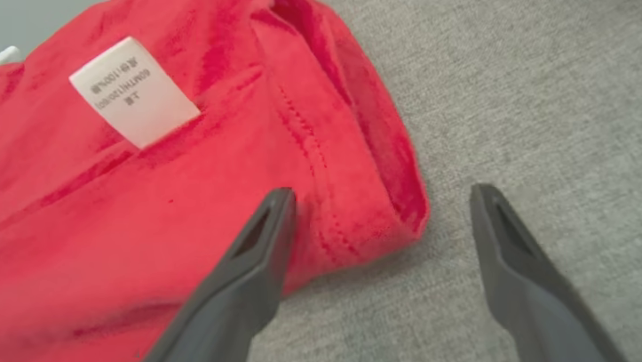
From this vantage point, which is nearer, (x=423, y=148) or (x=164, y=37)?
(x=423, y=148)

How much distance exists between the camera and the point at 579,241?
0.09 metres

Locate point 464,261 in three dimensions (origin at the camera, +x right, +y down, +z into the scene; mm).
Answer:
(35, 20, 105)

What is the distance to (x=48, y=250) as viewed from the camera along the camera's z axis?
0.586ft

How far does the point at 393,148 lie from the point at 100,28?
0.723ft

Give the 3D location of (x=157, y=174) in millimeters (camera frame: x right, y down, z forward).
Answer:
(-59, -2, 165)

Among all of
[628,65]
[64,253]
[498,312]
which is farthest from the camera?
[64,253]

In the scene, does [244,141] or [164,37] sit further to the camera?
[164,37]

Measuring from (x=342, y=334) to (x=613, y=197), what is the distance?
0.240 ft

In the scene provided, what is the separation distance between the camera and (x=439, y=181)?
0.12 metres

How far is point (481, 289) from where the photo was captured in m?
0.10

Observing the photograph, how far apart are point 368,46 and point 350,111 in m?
0.05

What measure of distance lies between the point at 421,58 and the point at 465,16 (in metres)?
0.02

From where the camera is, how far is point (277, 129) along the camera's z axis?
131 mm

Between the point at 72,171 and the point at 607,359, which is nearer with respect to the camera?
the point at 607,359

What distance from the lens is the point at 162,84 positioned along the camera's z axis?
0.495 feet

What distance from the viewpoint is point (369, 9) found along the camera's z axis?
0.16 metres

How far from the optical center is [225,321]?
7.4 cm

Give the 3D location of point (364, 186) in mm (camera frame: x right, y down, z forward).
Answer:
(10, 1, 104)

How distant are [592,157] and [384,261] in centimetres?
5.8

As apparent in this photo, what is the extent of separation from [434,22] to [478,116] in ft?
0.14

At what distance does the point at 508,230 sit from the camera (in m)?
0.09

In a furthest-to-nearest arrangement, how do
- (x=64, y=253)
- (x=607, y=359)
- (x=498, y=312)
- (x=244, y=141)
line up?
(x=64, y=253)
(x=244, y=141)
(x=498, y=312)
(x=607, y=359)
